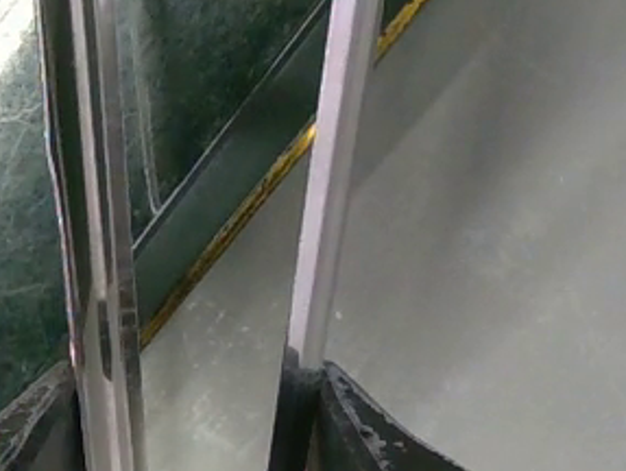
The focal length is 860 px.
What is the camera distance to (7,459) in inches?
3.70

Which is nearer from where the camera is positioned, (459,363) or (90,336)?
(90,336)

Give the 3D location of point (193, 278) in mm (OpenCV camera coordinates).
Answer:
(-21, 7, 144)

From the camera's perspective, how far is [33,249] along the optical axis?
0.16 m

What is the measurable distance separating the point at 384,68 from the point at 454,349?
5.8cm

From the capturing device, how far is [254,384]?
177 mm

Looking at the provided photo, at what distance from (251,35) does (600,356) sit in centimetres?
9.3

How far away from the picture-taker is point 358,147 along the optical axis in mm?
160

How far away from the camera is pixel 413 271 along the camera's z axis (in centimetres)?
16.9

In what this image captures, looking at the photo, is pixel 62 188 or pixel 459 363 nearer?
pixel 62 188

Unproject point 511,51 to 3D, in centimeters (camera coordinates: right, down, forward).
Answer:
(3.4, -3.2, 15.5)

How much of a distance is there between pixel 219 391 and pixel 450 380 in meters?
0.05

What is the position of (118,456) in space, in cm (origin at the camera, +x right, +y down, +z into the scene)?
(-3.4, 3.8, 14.5)

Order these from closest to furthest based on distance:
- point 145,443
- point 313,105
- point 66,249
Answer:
point 313,105
point 66,249
point 145,443

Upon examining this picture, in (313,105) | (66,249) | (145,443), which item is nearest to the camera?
(313,105)

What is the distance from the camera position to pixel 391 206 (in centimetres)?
16.4

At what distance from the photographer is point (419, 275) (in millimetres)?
169

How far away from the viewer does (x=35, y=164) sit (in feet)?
0.51

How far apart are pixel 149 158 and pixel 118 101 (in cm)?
1.2

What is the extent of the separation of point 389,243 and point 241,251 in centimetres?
2.9

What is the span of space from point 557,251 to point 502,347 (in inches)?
0.87

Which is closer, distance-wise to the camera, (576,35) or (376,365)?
(576,35)

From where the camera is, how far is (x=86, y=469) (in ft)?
0.42
